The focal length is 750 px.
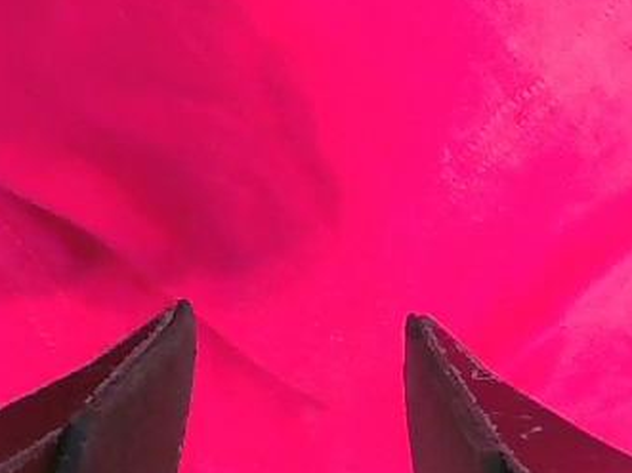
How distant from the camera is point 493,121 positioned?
7.36 inches

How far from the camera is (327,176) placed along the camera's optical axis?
0.178 metres

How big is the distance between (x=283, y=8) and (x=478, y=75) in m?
0.052

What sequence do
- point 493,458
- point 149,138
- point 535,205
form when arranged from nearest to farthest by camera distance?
1. point 493,458
2. point 149,138
3. point 535,205

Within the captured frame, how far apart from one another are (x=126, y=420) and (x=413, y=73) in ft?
0.355

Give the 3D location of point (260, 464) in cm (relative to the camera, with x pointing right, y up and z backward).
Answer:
(-1.5, -6.3, -20.7)

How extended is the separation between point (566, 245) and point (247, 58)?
0.361ft

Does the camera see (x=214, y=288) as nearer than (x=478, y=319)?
Yes

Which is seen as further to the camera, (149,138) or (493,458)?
(149,138)

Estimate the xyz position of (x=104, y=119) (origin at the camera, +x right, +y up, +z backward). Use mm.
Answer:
(-44, 24, -154)

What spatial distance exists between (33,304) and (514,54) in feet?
0.414

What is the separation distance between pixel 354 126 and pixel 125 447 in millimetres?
99

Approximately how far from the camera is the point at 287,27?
0.159 metres

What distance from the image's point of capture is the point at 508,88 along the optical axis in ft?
0.606

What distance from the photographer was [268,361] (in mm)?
194

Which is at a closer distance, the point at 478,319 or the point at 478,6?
the point at 478,6

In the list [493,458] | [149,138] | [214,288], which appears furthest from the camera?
[214,288]

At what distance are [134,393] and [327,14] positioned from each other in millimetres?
95

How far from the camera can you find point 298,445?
20.9cm

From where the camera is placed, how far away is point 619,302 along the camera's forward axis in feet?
0.768

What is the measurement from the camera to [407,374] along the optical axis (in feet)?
0.468

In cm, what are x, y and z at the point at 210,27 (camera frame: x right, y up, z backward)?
(-2.2, 4.3, -15.4)

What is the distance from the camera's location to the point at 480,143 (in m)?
0.188
